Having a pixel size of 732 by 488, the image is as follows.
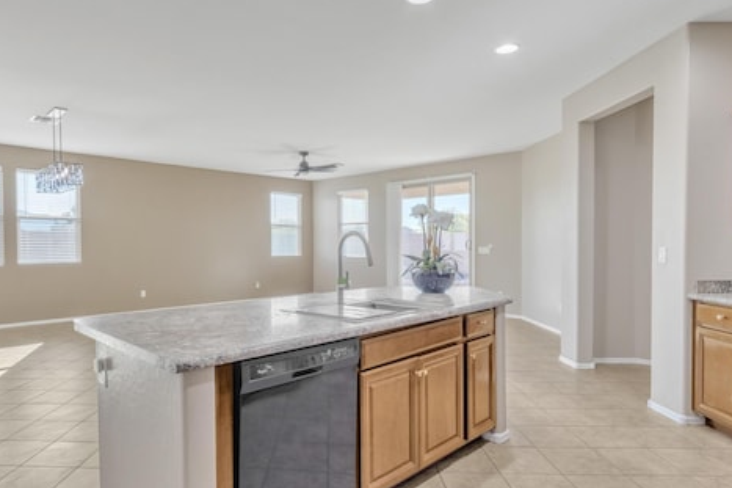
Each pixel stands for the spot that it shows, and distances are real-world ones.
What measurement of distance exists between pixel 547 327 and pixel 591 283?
2.34 meters

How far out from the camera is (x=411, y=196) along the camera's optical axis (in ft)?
29.3

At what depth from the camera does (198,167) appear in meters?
8.23

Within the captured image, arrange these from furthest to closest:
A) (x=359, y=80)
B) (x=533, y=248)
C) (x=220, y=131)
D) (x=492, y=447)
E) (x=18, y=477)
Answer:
(x=533, y=248) → (x=220, y=131) → (x=359, y=80) → (x=492, y=447) → (x=18, y=477)

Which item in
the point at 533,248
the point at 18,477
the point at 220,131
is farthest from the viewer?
the point at 533,248

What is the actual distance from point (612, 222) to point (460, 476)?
3.27m

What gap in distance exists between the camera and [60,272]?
6576 mm

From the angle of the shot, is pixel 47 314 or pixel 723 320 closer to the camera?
pixel 723 320

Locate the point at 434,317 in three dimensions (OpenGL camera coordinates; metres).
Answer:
(0.34, -0.37, -2.35)

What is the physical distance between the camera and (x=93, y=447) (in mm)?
2604

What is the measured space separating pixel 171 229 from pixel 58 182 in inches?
125

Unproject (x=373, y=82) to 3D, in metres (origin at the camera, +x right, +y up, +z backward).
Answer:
(0.05, 1.47, -4.19)

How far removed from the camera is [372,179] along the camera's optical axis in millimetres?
9378

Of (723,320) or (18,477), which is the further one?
(723,320)

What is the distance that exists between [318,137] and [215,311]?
14.4 feet

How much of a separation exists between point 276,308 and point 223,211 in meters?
6.83

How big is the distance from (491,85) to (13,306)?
6.92 m

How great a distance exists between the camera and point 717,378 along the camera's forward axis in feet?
10.2

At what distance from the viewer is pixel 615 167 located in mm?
4690

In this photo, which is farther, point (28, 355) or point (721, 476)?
point (28, 355)

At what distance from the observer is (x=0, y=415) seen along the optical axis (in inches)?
120

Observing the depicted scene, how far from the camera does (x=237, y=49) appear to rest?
11.0ft

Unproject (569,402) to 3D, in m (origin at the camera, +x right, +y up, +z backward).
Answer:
(1.55, -1.22, -3.66)
